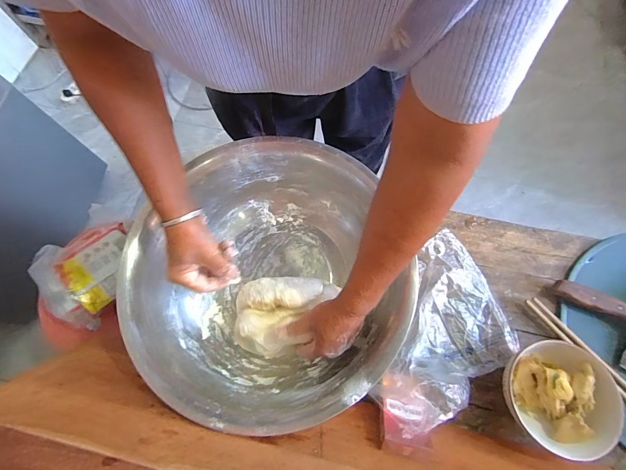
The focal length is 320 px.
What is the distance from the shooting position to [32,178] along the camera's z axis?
1152 millimetres

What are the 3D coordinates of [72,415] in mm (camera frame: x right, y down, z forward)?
(-264, 198, 363)

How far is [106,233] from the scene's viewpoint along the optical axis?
2.305ft

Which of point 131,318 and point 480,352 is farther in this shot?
point 480,352

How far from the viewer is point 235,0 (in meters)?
0.209

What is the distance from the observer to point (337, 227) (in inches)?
22.66

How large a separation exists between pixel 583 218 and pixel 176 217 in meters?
1.340

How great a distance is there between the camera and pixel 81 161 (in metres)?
1.268

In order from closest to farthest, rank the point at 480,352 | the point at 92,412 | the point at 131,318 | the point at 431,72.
the point at 431,72 → the point at 92,412 → the point at 131,318 → the point at 480,352

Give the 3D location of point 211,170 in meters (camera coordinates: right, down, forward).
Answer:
(-0.158, -0.100, 0.503)

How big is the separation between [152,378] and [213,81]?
0.344 m

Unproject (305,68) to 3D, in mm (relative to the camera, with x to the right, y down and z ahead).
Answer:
(-6, -134, 257)

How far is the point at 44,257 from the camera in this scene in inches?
25.27

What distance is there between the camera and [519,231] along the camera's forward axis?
570 millimetres

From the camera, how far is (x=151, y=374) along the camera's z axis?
0.398 metres

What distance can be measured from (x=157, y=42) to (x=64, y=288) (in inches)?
23.58

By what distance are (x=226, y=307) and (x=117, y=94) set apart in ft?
1.149

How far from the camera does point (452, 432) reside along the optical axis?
0.457 metres

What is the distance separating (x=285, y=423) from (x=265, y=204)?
349 millimetres

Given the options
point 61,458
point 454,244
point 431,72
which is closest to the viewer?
point 431,72

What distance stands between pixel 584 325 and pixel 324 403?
43.2 centimetres

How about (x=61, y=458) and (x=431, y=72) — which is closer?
(x=431, y=72)

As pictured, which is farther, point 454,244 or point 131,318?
point 454,244
